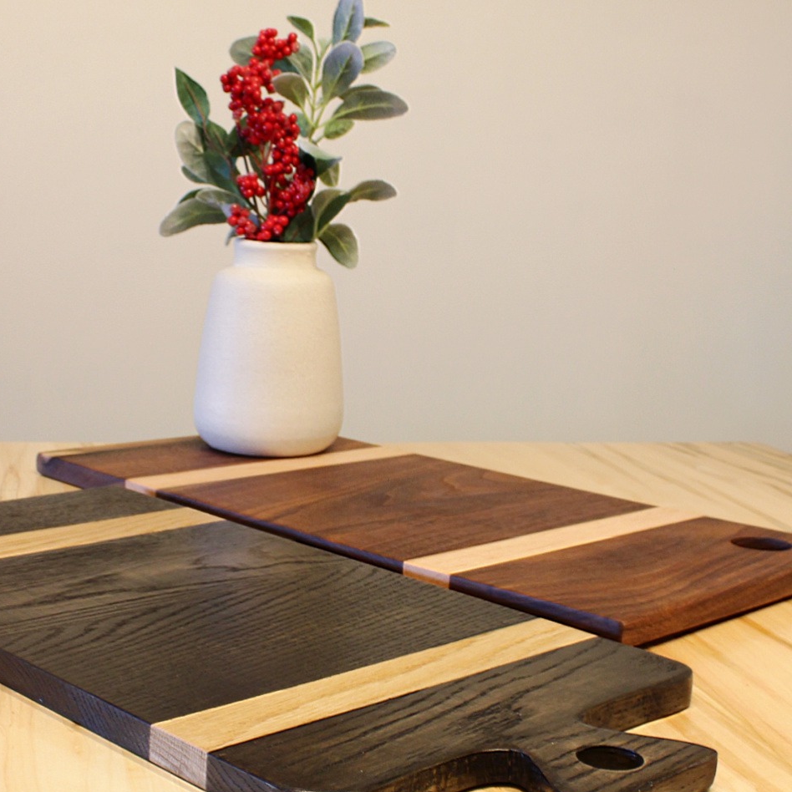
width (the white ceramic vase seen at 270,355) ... 4.3 inches
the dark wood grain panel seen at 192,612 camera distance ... 35.4 inches
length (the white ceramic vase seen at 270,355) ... 6.6 inches
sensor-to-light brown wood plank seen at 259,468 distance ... 51.3 inches
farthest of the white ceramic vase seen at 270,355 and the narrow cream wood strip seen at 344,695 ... the white ceramic vase
